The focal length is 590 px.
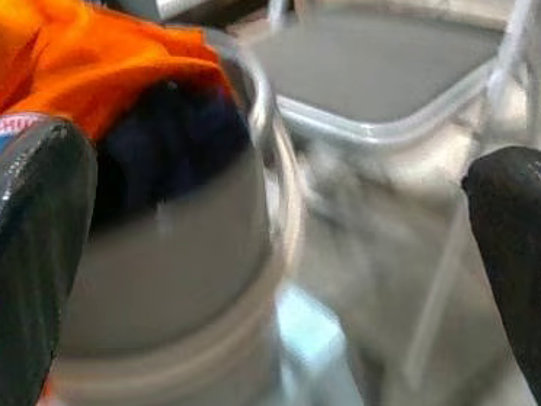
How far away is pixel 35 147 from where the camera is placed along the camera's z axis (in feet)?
0.28

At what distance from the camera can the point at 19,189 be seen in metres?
0.07

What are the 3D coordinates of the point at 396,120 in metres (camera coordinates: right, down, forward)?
(0.155, -0.102, 0.723)

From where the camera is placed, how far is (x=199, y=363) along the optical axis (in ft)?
1.31

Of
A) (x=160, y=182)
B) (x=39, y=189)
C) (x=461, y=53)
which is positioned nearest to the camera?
(x=39, y=189)

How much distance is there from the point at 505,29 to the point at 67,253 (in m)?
0.91

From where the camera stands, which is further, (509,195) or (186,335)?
(186,335)

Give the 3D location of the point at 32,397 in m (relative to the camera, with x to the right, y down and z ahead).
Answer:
(-0.031, 0.026, 0.078)

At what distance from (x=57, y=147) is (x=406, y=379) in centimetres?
92.6

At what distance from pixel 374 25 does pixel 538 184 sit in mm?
919

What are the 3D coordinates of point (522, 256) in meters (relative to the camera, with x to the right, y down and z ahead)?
(0.036, 0.008, 0.086)

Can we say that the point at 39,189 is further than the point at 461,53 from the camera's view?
No

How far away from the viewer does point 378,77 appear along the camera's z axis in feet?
2.68

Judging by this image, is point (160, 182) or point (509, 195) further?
point (160, 182)

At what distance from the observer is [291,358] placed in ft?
2.16

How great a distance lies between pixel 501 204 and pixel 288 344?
598 mm

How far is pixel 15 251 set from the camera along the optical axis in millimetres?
69

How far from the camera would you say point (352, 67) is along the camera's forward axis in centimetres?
85.1

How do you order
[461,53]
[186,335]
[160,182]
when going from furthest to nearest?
1. [461,53]
2. [186,335]
3. [160,182]

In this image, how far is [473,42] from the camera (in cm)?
85.8

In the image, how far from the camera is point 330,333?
67.9 cm

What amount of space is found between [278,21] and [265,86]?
60.4 centimetres

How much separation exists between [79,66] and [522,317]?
275 mm
